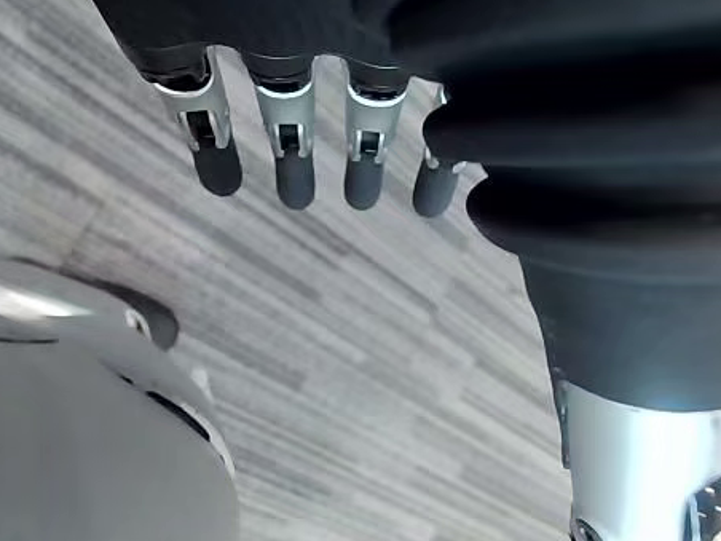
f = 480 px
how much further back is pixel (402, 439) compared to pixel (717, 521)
0.584 m
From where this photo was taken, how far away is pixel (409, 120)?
0.705 m
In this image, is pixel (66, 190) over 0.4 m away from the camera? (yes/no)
yes
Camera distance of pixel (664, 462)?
0.109 m
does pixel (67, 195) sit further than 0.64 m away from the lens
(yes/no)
no
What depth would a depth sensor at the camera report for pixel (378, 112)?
0.158 m
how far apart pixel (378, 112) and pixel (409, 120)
0.574 m
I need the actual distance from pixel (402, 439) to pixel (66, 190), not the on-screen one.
0.535 m
